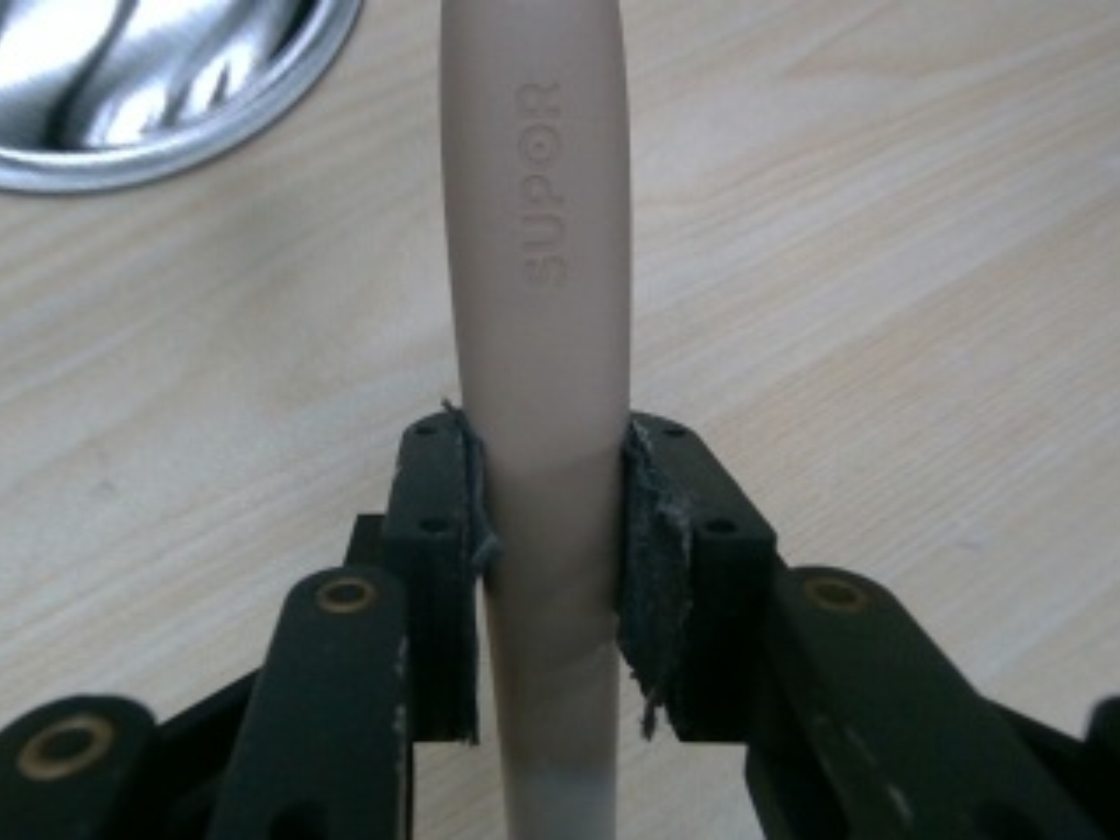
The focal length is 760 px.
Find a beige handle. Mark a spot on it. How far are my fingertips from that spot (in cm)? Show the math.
Where the fingertips would meet: pixel (548, 470), depth: about 11.4 cm
Beige handle: pixel (530, 50), depth: about 8.0 cm
Forward = object depth - fingertip depth = 8.0 - 11.4 = -3.4 cm
Right of the fingertips: about -0.5 cm
Down from the fingertips: about -4.6 cm
Total distance = sqrt(forward^2 + right^2 + down^2) = sqrt((-3.4)^2 + (-0.5)^2 + (-4.6)^2) = 5.7 cm
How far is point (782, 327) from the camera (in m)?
0.19
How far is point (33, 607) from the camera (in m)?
0.16
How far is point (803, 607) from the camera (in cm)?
6.9
